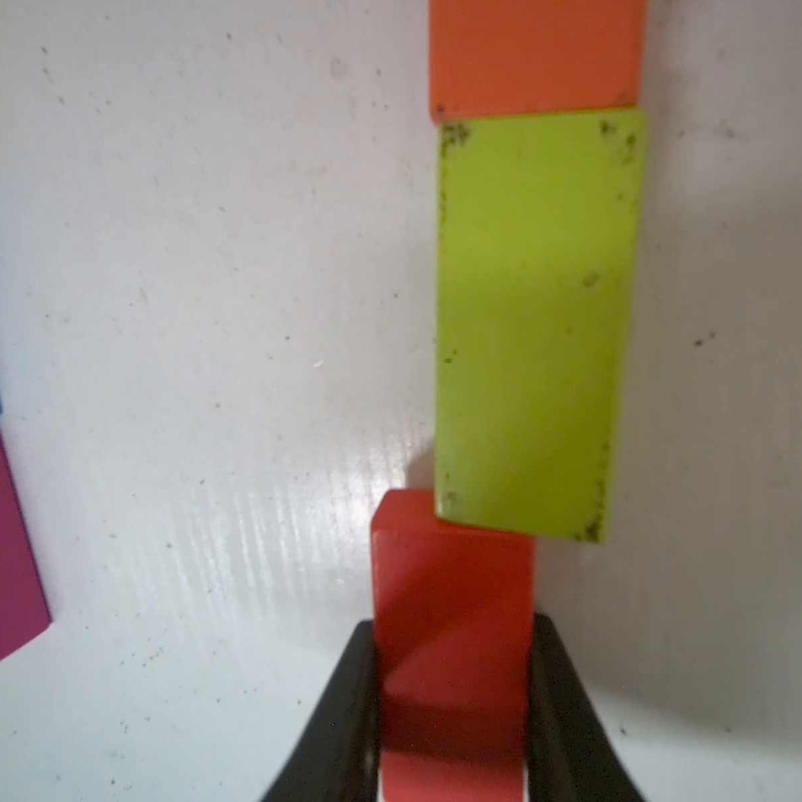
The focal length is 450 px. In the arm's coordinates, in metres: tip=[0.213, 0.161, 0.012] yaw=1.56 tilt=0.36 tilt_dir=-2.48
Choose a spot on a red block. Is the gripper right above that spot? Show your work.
Red block: at (450, 569)
Where the gripper would land: (449, 649)
Error right in the image: about 0.003 m
Error up in the image: about 0.024 m
Image right, in the arm's axes = (cos(yaw), sin(yaw)) = (cos(1.56), sin(1.56)) = (0.011, 1.000)
Image up, in the arm's axes = (-sin(yaw), cos(yaw)) = (-1.000, 0.011)
Move = error right * image right + error up * image up = 0.003 * (0.011, 1.000) + 0.024 * (-1.000, 0.011) = (-0.024, 0.003) m
New position = tip + move = (0.213, 0.161) + (-0.024, 0.003) = (0.189, 0.164) m
Distance to move = sqrt((-0.024)^2 + 0.003^2) = 0.024 m
Lined up (within 0.02 m)? 0.024 >= 0.02, so no
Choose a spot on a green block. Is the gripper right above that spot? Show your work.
Green block: at (534, 327)
Where the gripper would land: (449, 649)
Error right in the image: about 0.015 m
Error up in the image: about 0.063 m
Image right, in the arm's axes = (cos(yaw), sin(yaw)) = (cos(1.56), sin(1.56)) = (0.011, 1.000)
Image up, in the arm's axes = (-sin(yaw), cos(yaw)) = (-1.000, 0.011)
Move = error right * image right + error up * image up = 0.015 * (0.011, 1.000) + 0.063 * (-1.000, 0.011) = (-0.063, 0.016) m
New position = tip + move = (0.213, 0.161) + (-0.063, 0.016) = (0.150, 0.177) m
Distance to move = sqrt((-0.063)^2 + 0.016^2) = 0.065 m
Lined up (within 0.02 m)? 0.065 >= 0.02, so no
